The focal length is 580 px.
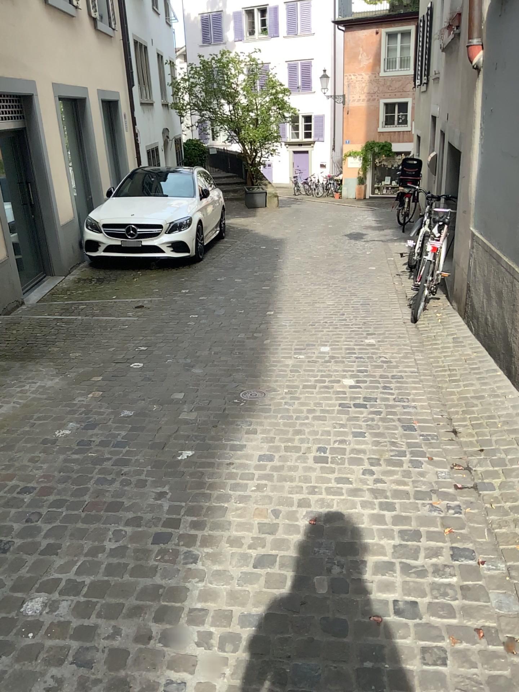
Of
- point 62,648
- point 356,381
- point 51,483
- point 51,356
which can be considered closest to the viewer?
point 62,648

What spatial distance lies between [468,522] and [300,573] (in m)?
0.80

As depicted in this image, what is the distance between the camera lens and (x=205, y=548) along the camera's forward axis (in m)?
2.36

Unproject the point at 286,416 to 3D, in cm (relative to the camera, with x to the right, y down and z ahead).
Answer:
(17, 48, 355)

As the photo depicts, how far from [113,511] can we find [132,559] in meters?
0.37

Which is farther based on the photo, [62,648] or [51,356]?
[51,356]

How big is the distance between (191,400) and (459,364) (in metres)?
1.95

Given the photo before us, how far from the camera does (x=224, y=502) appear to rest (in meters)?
2.67

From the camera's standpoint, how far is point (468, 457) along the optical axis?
2.99m

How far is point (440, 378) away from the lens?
3982mm

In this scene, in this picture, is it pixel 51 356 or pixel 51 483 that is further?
pixel 51 356

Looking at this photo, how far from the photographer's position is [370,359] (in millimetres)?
4441

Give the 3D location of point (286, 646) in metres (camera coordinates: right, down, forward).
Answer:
(0.09, 1.02, 1.90)

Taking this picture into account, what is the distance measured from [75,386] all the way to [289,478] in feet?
6.39

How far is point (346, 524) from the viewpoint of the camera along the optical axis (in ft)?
8.19

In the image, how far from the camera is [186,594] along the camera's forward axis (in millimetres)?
2123

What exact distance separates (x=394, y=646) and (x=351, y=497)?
33.2 inches

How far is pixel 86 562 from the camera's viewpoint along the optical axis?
7.55 feet

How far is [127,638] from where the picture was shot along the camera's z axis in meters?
1.94

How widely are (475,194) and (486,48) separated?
1.07m

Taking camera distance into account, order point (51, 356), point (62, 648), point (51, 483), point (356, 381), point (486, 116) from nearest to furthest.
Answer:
point (62, 648)
point (51, 483)
point (356, 381)
point (486, 116)
point (51, 356)

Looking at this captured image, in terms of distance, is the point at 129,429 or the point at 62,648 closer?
the point at 62,648

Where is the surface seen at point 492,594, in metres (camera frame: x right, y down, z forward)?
(0.85, 0.93, 2.10)
